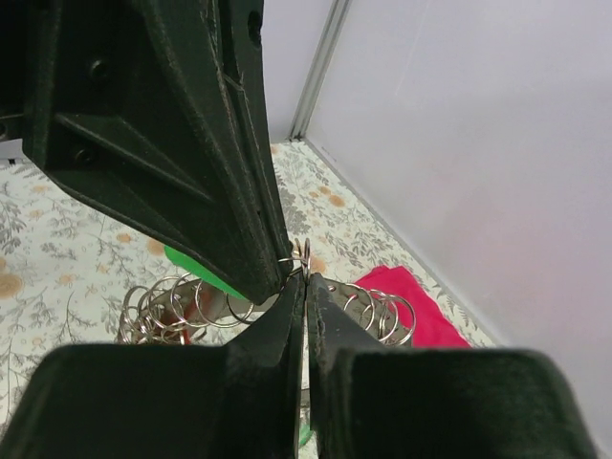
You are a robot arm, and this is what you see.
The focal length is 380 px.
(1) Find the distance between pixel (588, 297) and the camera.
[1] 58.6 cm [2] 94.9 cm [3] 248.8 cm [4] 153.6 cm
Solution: [1] 58.6 cm
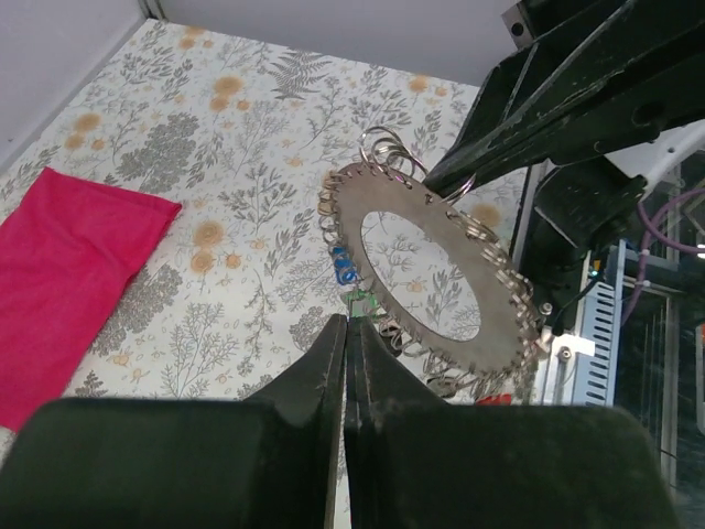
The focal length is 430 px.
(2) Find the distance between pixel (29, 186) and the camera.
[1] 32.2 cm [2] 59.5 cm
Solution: [2] 59.5 cm
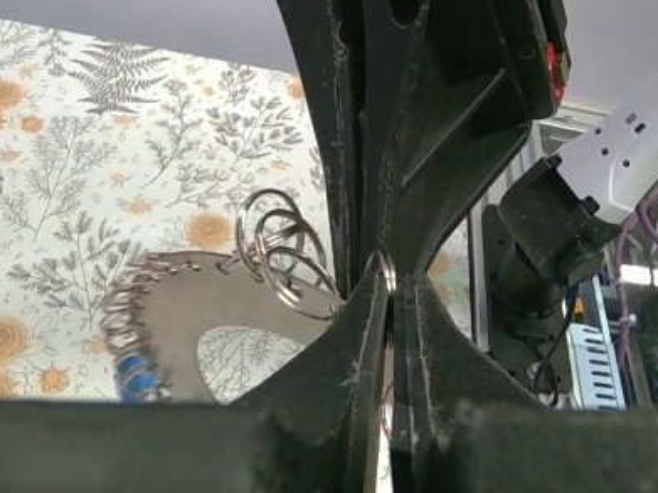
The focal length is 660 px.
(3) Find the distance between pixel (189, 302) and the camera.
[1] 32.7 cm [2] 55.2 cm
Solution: [2] 55.2 cm
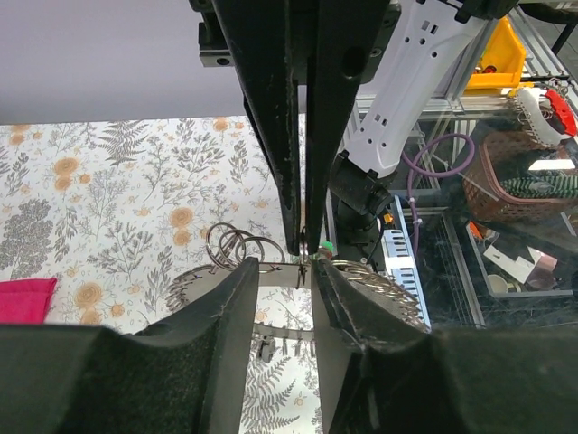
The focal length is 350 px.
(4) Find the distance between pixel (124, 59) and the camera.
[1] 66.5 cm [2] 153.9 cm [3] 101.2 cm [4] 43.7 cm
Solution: [1] 66.5 cm
